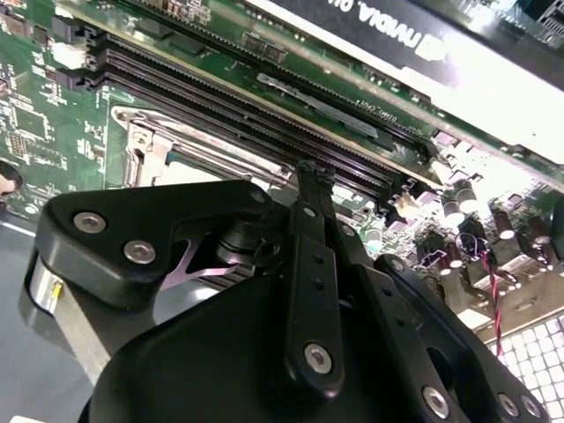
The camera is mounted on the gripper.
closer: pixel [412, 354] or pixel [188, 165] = Pixel [412, 354].
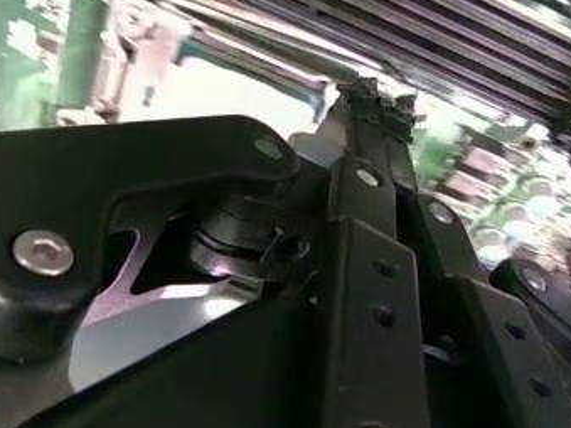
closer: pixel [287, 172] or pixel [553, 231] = Pixel [287, 172].
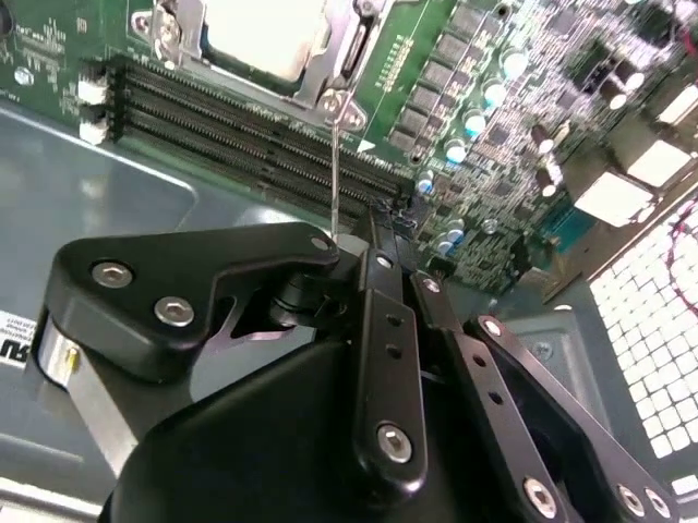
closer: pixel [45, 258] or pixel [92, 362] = Pixel [92, 362].
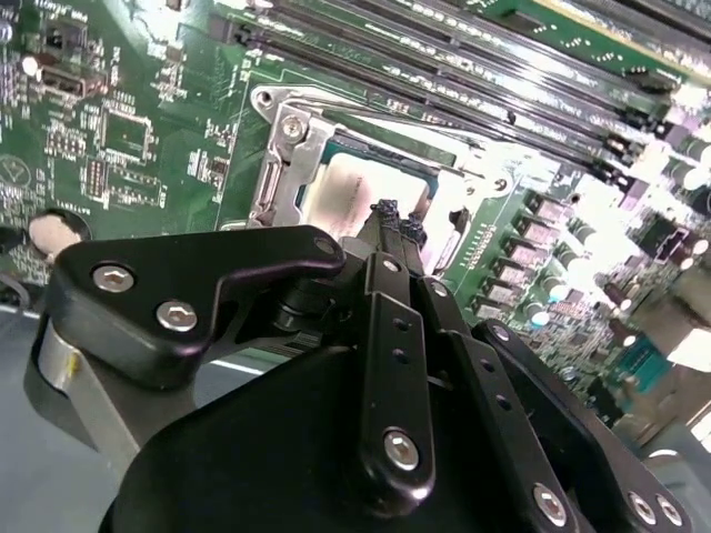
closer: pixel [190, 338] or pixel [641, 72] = Pixel [190, 338].
